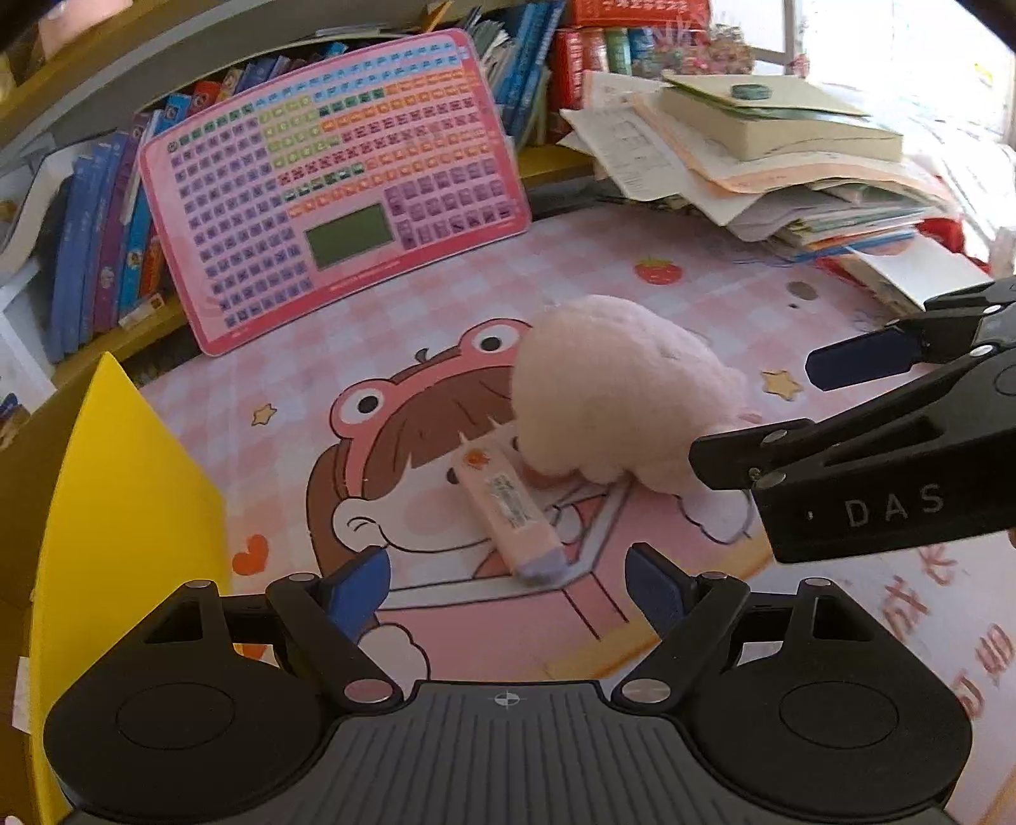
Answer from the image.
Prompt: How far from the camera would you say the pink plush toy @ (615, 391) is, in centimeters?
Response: 17.8

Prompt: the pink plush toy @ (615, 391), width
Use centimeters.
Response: 9.6

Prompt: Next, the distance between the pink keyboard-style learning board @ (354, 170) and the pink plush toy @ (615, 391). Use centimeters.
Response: 31.4

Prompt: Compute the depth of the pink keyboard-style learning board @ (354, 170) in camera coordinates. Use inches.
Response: 13.3

